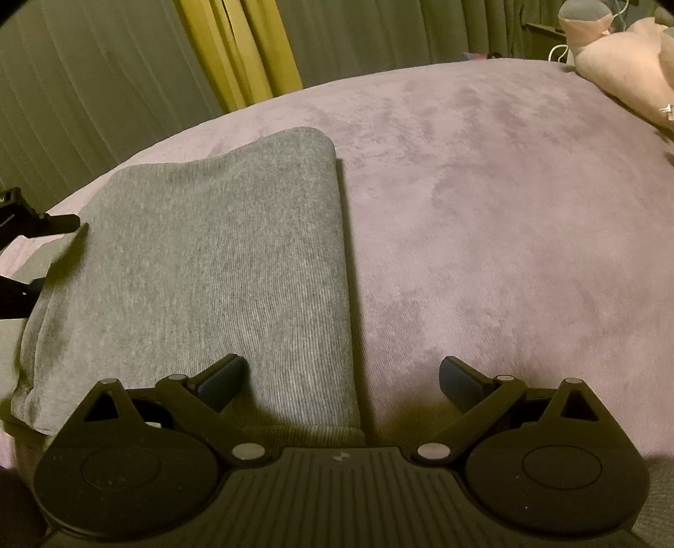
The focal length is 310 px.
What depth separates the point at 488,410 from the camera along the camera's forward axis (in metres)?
0.071

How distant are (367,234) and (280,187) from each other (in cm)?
6.6

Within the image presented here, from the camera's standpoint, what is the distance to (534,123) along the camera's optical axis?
0.853ft

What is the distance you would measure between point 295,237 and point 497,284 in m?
0.120

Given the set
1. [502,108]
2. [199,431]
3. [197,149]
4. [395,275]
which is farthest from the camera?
[197,149]

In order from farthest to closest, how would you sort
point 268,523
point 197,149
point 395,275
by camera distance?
1. point 197,149
2. point 395,275
3. point 268,523

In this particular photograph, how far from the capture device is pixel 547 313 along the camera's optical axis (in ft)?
0.500

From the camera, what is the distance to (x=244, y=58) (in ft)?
2.705

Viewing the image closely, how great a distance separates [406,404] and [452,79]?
43.4cm

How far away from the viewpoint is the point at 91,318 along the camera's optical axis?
0.541 ft

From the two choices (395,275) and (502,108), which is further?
(502,108)

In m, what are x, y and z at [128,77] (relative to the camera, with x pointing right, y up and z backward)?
(-0.796, 0.775, -0.743)

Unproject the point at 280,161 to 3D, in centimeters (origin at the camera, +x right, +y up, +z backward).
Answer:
(-4.7, 9.3, -21.4)

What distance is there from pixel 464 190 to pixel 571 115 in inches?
9.34

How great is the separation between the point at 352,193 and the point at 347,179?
20mm

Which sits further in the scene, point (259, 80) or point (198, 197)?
point (259, 80)

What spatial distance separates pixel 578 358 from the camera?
13.3cm

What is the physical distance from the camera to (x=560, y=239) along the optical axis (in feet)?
0.583

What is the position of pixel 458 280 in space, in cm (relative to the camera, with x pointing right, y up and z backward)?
(6.7, 0.4, -17.7)

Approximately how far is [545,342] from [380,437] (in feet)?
0.336

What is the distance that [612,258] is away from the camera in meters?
0.158

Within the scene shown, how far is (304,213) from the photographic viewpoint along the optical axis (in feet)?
0.573

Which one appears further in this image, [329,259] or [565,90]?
[565,90]
